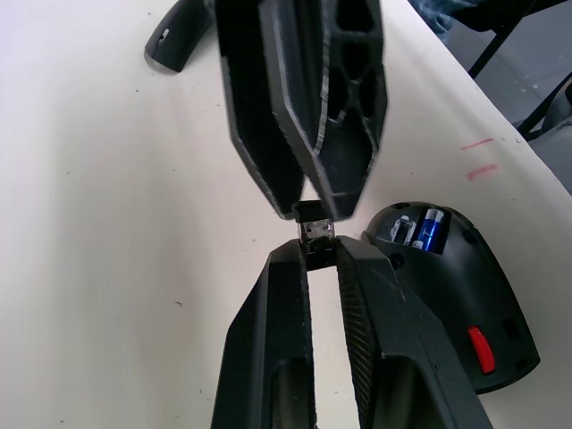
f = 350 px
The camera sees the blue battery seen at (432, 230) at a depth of 19 cm.
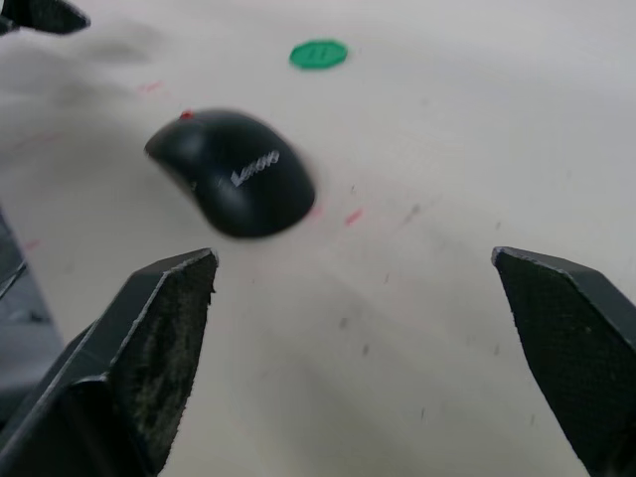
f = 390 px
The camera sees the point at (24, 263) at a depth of 21 cm.
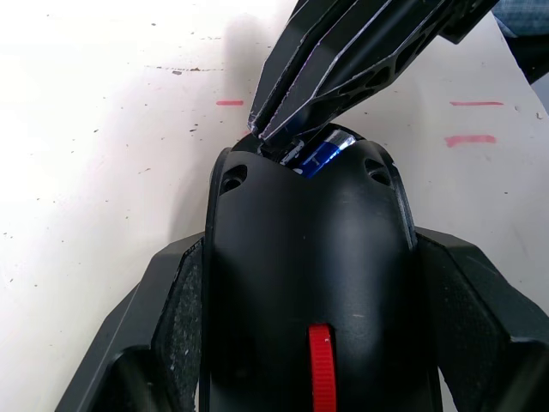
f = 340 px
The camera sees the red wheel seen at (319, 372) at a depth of 7 cm.
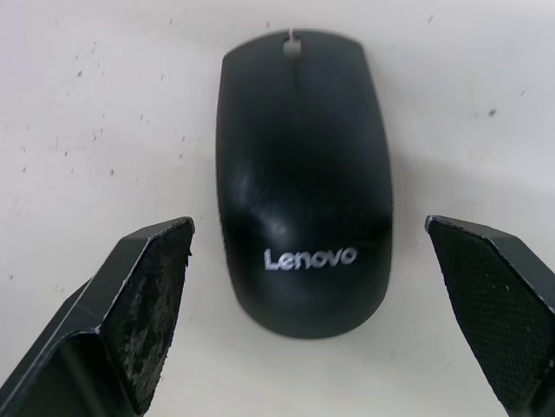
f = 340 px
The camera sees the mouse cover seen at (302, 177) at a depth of 10 cm.
